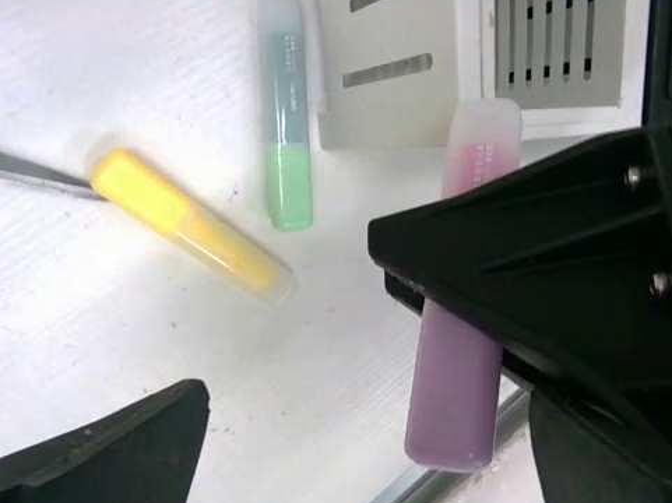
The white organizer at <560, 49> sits 208mm from the gripper's fingertips.
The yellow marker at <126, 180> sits 176mm from the gripper's fingertips.
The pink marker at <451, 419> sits 26mm from the gripper's fingertips.
